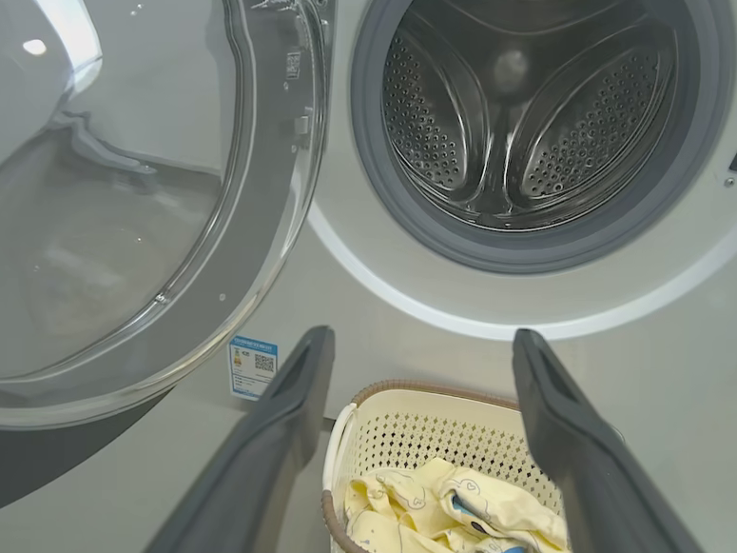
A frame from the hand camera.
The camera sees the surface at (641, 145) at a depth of 41.9 cm.
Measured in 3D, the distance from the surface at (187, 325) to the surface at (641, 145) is 41.9 cm.
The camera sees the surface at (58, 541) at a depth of 51.4 cm.
